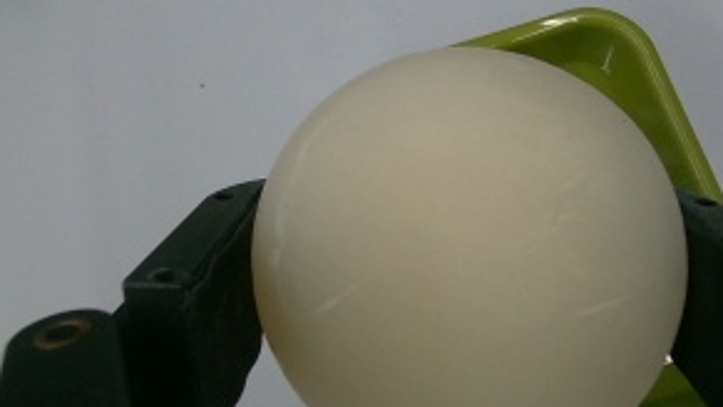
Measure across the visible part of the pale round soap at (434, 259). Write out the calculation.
Real size ≈ 6.4 cm
Edges: (254, 259), (684, 259)
Size in the image = 684 − 254 = 430 px
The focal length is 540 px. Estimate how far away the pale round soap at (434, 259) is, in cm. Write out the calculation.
Depth = focal length × real size ÷ size in the image = 540 × 6.4 ÷ 430 = 8.0 cm
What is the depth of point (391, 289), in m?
0.07
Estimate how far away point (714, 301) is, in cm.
7.8
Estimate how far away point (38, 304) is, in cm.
19.7
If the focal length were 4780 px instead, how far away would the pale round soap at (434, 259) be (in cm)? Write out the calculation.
Depth = focal length × real size ÷ size in the image = 4780 × 6.4 ÷ 430 = 71.1 cm
